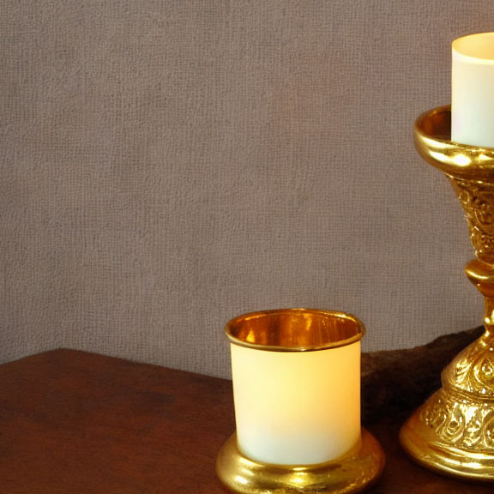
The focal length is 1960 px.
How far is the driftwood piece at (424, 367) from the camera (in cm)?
126.1
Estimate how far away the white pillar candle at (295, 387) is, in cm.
114.5
